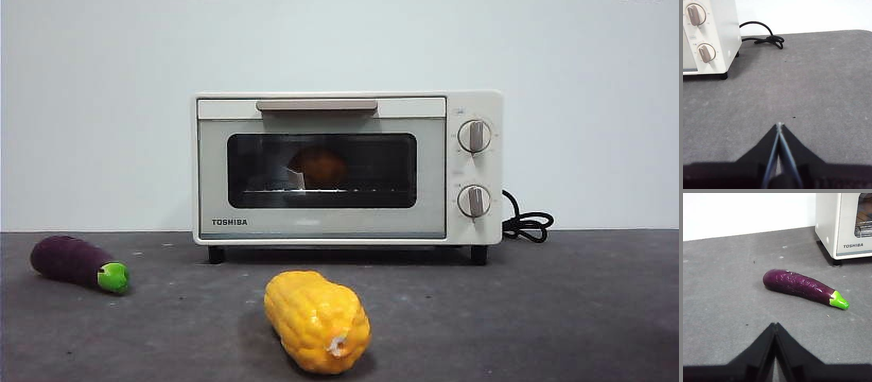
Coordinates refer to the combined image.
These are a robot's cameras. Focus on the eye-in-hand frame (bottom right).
the eggplant near x=804, y=288 left/right of gripper ... right
axial distance tip to the eggplant near x=804, y=288 ... 8.1 inches
